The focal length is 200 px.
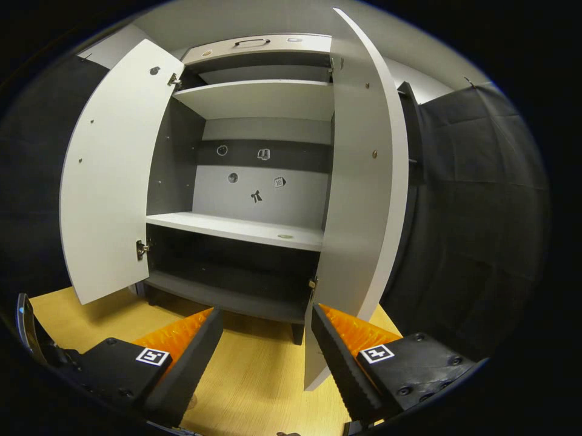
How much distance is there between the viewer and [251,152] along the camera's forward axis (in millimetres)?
639

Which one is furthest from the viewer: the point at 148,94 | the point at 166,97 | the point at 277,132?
the point at 277,132

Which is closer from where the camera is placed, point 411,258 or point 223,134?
point 223,134

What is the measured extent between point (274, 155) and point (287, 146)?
58 millimetres

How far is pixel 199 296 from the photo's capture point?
48.9 centimetres

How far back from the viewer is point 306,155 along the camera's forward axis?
62.6 centimetres

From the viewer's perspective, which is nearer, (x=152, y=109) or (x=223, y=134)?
(x=152, y=109)

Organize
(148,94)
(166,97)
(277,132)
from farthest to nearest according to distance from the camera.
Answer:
(277,132) → (166,97) → (148,94)

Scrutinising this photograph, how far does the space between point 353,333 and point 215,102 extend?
70.5 centimetres

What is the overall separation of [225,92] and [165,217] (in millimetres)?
465

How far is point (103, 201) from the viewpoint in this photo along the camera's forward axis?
0.272 meters

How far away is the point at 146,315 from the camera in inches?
16.69

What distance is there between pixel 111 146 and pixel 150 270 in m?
0.440

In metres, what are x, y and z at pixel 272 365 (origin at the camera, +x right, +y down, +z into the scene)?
(-0.029, 0.444, 0.369)

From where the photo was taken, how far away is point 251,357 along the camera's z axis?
38.7cm

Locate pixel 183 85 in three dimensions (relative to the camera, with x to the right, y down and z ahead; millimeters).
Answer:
(-332, -514, 422)

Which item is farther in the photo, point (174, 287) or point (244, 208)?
point (244, 208)

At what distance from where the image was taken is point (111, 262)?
30.5 centimetres

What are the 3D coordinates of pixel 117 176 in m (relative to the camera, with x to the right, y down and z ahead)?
(-0.394, -0.117, 0.304)

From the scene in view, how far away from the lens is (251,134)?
631mm

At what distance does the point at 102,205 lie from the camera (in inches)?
10.70

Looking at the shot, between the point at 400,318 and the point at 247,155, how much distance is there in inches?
47.31

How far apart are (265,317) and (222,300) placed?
14.1cm
